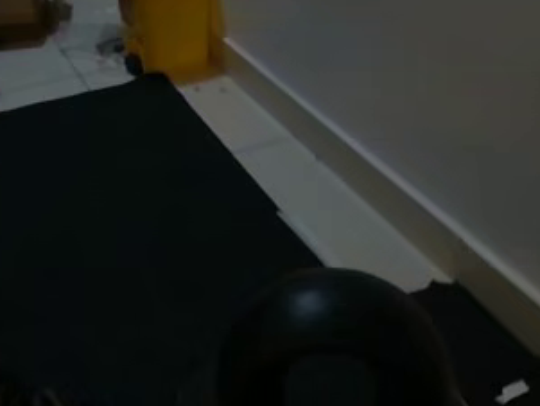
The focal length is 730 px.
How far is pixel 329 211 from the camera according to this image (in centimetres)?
131.8

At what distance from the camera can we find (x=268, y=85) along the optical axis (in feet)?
5.182

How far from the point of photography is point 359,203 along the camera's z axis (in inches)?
52.73

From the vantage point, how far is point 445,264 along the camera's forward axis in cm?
116.5

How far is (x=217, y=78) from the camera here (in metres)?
1.757
